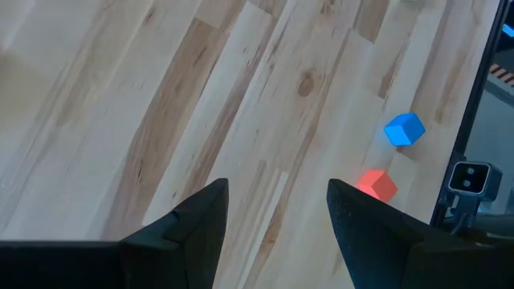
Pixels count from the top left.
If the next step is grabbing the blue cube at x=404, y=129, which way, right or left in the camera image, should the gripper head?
right
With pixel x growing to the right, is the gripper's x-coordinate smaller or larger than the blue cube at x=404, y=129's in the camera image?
smaller
